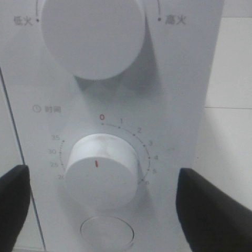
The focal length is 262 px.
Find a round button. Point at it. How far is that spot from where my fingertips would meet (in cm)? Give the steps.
Where the fingertips would meet: at (106, 184), depth ≈ 12.0 cm
Round button: at (106, 231), depth ≈ 16.9 cm
Ahead = object depth − fingertip depth = 16.9 − 12.0 = 4.9 cm
Right of the fingertips ≈ 0.1 cm
Down from the fingertips ≈ 4.2 cm
Total distance = √(ahead² + right² + down²) = √(4.9² + 0.1² + 4.2²) = 6.5 cm
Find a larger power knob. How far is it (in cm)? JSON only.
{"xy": [93, 31], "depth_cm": 8.7}
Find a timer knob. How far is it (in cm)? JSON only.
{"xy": [102, 170], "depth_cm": 12.1}
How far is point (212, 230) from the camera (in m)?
0.09
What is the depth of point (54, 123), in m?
0.13
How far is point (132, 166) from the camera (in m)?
0.12
